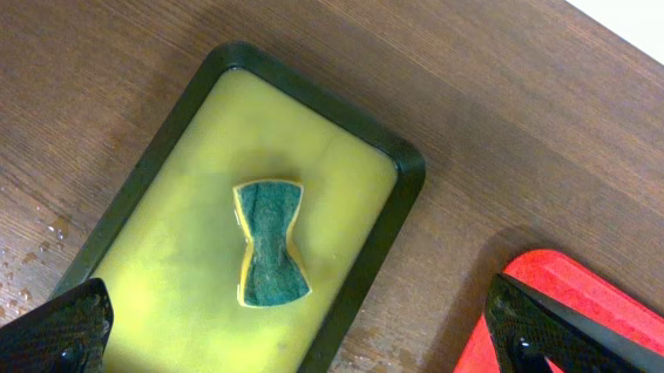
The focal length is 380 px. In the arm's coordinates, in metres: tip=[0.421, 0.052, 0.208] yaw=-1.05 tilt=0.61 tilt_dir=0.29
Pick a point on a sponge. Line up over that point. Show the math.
Sponge: at (268, 197)
Going straight down, the gripper lands at: (260, 243)
Gap right in the image: about 0.004 m
Gap up in the image: about 0.033 m
Image right, in the arm's axes = (cos(yaw), sin(yaw)) = (cos(-1.05), sin(-1.05)) = (0.498, -0.867)
Image up, in the arm's axes = (-sin(yaw), cos(yaw)) = (0.867, 0.498)
Move = gap right * image right + gap up * image up = 0.004 * (0.498, -0.867) + 0.033 * (0.867, 0.498) = (0.031, 0.013) m
Goal = tip + move = (0.421, 0.052) + (0.031, 0.013) = (0.452, 0.065) m
Length of the move = sqrt(0.031^2 + 0.013^2) = 0.034 m
Lined up to begin with (within 0.02 m)? 0.034 >= 0.02, so no
